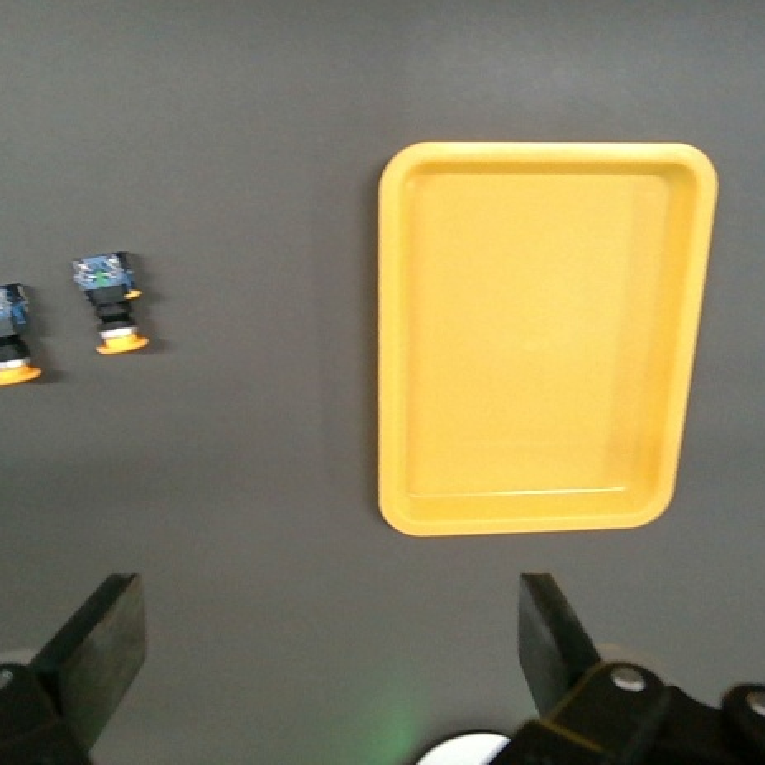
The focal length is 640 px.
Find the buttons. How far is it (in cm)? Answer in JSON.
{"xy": [2, 327], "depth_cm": 50.3}
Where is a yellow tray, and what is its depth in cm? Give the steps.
Location: (539, 337)
Edges: (547, 142), (547, 532)
Apparent size = 532 - 142 = 390 px
True size ≈ 33.5 cm
Depth = focal length * true size / apparent size = 640 * 33.5 / 390 = 55.0 cm
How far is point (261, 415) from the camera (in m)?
0.565
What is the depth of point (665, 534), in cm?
61.9
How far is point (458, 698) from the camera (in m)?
0.664
